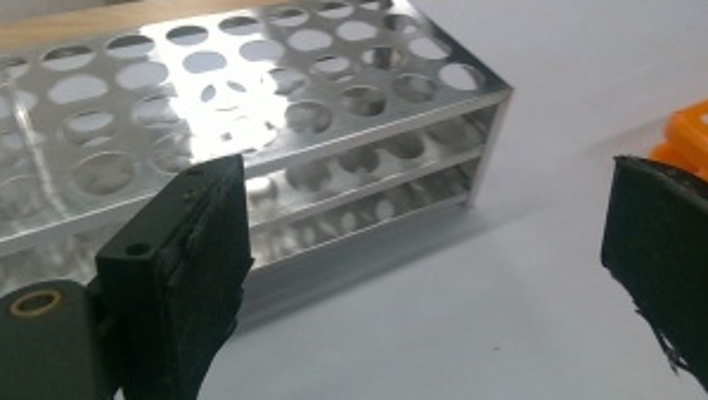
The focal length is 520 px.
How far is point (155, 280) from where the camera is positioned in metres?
0.07

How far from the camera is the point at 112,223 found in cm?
17.0

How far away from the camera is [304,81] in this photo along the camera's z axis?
7.94 inches

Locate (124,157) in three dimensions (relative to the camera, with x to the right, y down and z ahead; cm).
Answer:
(-7.4, -1.4, 16.9)

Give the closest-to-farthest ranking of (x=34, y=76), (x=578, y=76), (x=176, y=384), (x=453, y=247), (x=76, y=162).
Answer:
1. (x=176, y=384)
2. (x=76, y=162)
3. (x=34, y=76)
4. (x=453, y=247)
5. (x=578, y=76)

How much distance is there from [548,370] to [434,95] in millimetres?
119

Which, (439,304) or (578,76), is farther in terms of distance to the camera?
(578,76)

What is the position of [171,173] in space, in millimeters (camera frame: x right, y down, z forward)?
(-58, -8, 165)

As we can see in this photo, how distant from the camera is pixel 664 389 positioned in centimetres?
20.2

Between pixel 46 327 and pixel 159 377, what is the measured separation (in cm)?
1.6

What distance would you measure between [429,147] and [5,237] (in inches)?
6.08

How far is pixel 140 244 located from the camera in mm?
70

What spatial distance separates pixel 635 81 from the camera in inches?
13.88

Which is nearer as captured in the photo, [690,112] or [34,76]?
[34,76]

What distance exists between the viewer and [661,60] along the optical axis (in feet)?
1.23

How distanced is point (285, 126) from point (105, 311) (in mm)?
122

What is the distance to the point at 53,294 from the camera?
68mm

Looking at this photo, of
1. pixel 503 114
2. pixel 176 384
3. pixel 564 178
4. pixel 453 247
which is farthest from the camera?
pixel 564 178

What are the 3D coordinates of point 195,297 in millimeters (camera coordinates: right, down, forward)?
(-23, 14, 76)

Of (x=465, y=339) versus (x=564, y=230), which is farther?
(x=564, y=230)

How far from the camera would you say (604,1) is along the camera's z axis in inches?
17.23

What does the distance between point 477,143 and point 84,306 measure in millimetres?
191

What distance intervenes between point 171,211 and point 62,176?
0.343 ft
